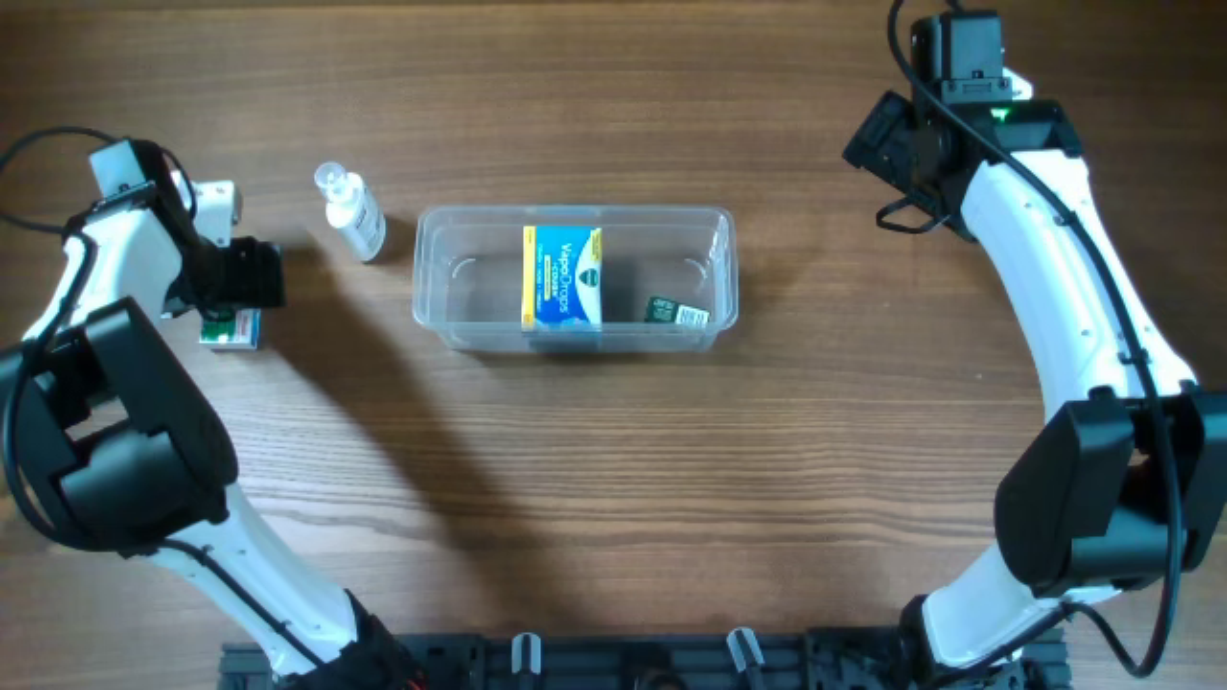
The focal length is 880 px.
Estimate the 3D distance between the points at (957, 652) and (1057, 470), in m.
0.255
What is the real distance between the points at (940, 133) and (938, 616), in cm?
36.0
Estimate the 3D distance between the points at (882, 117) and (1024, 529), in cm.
40.7
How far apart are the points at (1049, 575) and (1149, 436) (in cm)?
9.5
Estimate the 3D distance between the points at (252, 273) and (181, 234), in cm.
15.7
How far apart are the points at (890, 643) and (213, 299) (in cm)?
68.4
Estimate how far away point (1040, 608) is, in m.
0.540
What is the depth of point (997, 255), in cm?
54.9
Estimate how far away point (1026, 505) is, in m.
0.485
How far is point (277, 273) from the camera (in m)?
0.869
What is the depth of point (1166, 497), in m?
0.472
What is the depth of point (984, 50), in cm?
61.1
